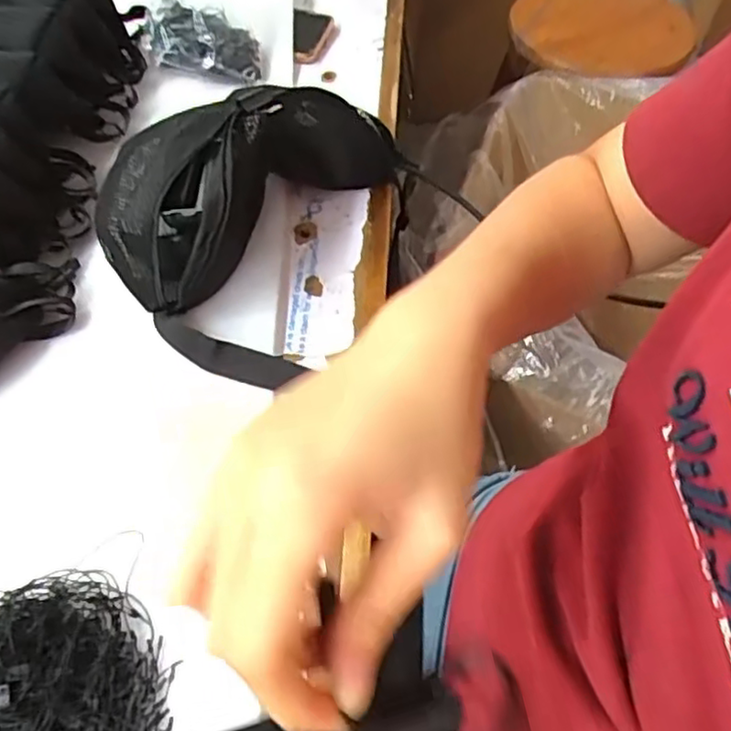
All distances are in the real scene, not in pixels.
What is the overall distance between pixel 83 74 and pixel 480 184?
1.569 feet

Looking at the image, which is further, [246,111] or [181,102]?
[181,102]

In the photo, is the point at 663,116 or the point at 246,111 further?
the point at 246,111

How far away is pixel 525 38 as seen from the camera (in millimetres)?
997

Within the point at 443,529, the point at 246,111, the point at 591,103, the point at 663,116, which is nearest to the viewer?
the point at 443,529

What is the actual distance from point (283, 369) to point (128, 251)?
15.1cm

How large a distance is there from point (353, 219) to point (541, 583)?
0.354 meters

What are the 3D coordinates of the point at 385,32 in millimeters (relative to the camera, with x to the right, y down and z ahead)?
(20, -352, 708)

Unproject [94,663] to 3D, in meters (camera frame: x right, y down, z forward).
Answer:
(-0.142, 0.156, 0.341)

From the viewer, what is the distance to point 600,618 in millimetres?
267

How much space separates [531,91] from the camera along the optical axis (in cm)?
94.5

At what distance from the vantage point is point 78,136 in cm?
56.2

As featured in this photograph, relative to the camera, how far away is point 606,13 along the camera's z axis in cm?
108.6

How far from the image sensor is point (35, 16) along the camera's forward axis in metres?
0.527

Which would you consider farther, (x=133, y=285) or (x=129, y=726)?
(x=133, y=285)

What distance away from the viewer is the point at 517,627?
0.968ft

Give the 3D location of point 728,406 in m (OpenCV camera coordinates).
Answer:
(0.122, 0.014, 0.224)

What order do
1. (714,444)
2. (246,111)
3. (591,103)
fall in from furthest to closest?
1. (591,103)
2. (246,111)
3. (714,444)

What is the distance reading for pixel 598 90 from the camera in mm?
961

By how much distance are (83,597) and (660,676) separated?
294 mm

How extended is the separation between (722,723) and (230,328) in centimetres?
36.8

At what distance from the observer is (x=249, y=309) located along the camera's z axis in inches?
19.50

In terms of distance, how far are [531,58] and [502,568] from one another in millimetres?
894
